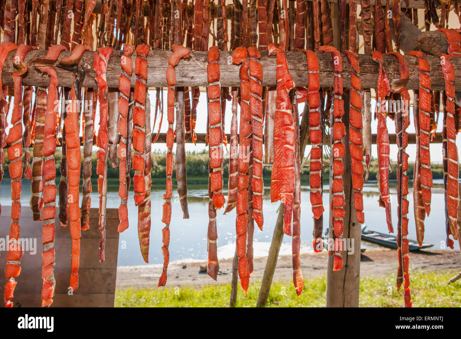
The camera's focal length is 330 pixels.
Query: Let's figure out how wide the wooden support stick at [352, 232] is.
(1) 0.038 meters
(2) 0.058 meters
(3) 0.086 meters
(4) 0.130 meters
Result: (4)
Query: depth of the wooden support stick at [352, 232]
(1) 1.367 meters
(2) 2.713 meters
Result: (1)
